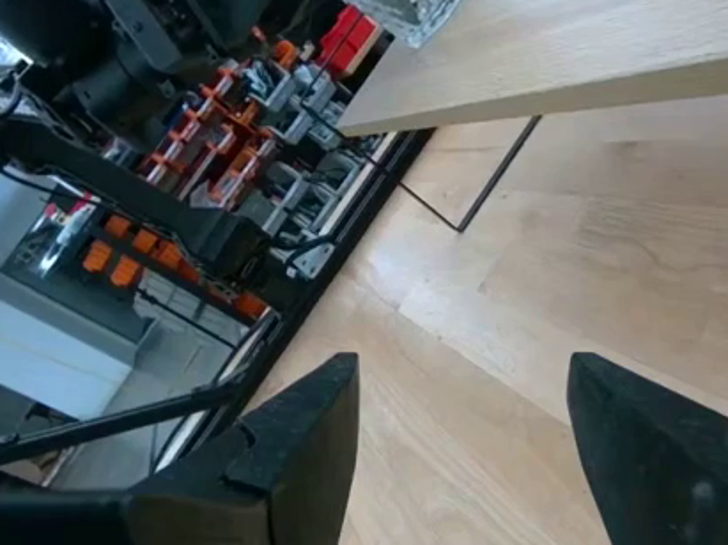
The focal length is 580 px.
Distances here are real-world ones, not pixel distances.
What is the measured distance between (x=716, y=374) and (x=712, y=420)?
20.9 cm

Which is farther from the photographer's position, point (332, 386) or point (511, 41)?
point (511, 41)

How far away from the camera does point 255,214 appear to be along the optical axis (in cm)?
226.6

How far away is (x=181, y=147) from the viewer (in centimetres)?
217.9

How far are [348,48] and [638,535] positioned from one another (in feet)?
7.494

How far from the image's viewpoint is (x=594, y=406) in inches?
3.48

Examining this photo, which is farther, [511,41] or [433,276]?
[433,276]

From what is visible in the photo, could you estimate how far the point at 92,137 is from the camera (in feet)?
1.513

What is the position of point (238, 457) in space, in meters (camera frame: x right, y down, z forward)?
(-0.014, 0.021, 0.067)

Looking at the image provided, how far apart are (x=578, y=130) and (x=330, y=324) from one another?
1.116 feet

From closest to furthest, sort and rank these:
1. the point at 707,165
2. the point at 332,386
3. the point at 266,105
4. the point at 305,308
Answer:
the point at 332,386
the point at 707,165
the point at 305,308
the point at 266,105

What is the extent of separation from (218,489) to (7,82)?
1.849 ft

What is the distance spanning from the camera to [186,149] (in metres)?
2.186

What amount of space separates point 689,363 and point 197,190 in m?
2.163

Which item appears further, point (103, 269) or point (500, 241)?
point (103, 269)

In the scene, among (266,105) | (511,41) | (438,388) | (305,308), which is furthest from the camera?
(266,105)

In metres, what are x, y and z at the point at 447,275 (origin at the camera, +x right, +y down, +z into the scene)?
(0.073, 0.002, 0.501)

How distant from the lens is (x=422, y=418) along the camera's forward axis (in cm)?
41.1

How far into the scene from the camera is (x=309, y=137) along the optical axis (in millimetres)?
2215

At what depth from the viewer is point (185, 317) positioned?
8.288 ft

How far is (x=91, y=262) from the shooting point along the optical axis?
2.420 m

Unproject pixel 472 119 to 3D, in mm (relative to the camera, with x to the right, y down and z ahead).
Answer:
(49, -69, 256)

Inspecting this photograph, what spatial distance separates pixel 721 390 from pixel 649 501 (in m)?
0.204
